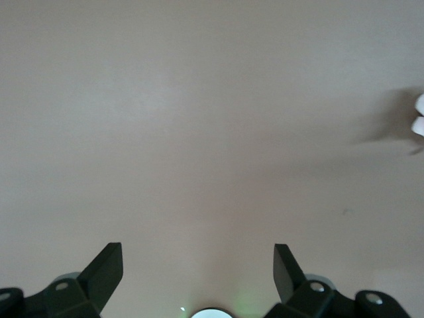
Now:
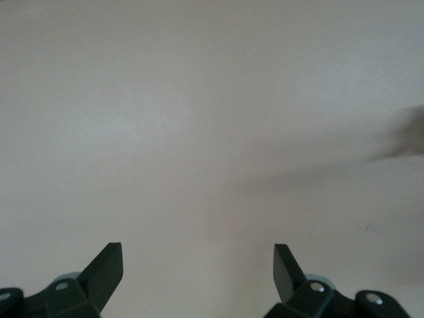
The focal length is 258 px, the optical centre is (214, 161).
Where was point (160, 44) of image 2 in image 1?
[137, 20]
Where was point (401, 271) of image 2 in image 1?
[378, 255]
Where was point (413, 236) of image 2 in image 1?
[392, 221]
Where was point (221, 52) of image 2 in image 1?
[199, 29]
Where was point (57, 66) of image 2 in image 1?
[34, 43]
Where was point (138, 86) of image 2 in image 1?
[116, 64]
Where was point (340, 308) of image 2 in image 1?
on the gripper
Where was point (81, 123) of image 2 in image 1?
[60, 102]
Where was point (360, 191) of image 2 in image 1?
[340, 174]
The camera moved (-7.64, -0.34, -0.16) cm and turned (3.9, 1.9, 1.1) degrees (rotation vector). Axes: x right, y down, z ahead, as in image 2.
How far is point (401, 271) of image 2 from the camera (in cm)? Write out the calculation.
Same point in image 1: (378, 255)
Lens distortion: small
Without the rotation = (378, 255) rotated by (-3.9, -1.9, -1.1) degrees = (372, 270)
Disparity in x = 372 − 401 = -29 px
Pixels from centre = 372 − 214 = 158 px
Depth = (focal length × move right − pixels from centre × move ahead) ÷ disparity = (258 × (-7.64) − 158 × (-0.16)) ÷ (-29) = (-1971.12 − (-25.28)) ÷ (-29) = -1945.84 ÷ (-29) = 67.1 cm
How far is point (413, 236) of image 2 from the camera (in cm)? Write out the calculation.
Same point in image 1: (392, 221)
Lens distortion: small
Without the rotation = (392, 221) rotated by (-3.9, -1.9, -1.1) degrees = (384, 235)
Disparity in x = 384 − 413 = -29 px
Pixels from centre = 384 − 214 = 170 px
Depth = (focal length × move right − pixels from centre × move ahead) ÷ disparity = (258 × (-7.64) − 170 × (-0.16)) ÷ (-29) = (-1971.12 − (-27.2)) ÷ (-29) = -1943.92 ÷ (-29) = 67.0 cm
